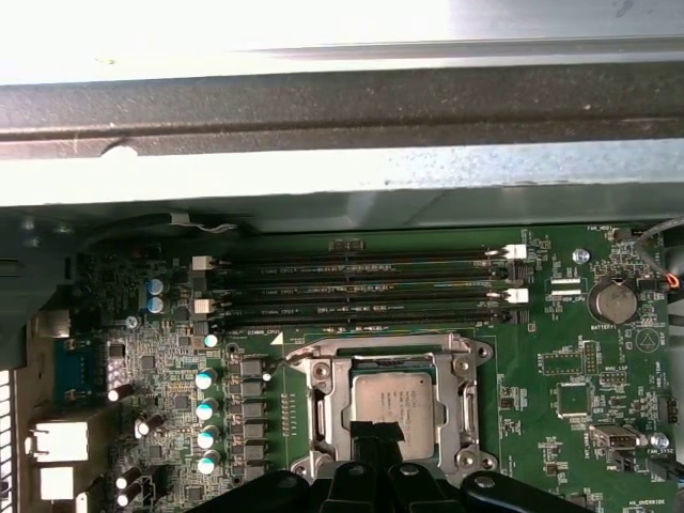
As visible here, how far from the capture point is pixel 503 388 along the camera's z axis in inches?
8.34

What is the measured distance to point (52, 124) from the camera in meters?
0.064

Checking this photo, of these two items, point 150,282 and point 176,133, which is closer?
point 176,133

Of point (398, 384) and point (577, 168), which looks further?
point (398, 384)

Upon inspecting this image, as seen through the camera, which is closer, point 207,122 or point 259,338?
point 207,122

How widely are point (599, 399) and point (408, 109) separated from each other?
212mm

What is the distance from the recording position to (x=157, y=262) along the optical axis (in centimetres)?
21.4

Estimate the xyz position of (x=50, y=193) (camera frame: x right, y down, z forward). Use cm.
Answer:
(-4.6, -1.1, 6.6)

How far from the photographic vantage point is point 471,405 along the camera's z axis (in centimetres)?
20.6

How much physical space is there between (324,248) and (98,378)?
13.2 centimetres

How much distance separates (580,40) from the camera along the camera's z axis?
0.777 ft

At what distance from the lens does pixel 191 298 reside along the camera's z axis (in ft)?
0.698

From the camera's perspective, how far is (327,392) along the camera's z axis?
8.25 inches

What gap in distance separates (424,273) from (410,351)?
0.130ft

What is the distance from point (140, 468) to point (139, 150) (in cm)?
20.2

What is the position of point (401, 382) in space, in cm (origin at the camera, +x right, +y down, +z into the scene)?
(2.9, 5.8, 20.4)

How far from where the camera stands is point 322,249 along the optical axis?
8.41 inches

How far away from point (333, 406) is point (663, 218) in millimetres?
185

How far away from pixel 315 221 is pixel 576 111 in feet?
0.459

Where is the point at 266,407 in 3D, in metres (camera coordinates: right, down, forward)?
(-0.038, 0.073, 0.212)

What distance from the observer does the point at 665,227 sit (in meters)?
0.184
